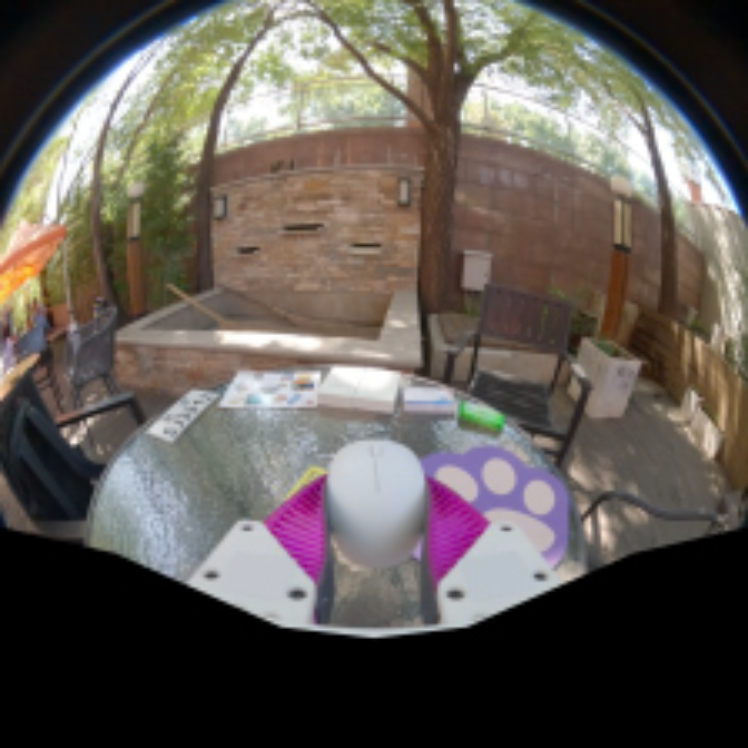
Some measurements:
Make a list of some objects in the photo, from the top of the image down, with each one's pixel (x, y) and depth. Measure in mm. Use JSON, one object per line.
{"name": "white box", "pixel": [475, 275], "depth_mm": 3007}
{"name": "black patio chair", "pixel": [525, 318], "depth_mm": 1323}
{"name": "white planter", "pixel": [612, 379], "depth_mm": 1624}
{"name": "white box", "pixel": [362, 389], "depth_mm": 590}
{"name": "white printed paper", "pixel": [248, 389], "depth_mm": 620}
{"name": "yellow object", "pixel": [308, 475], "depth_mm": 409}
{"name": "purple paw-shaped mat", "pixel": [495, 482], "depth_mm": 396}

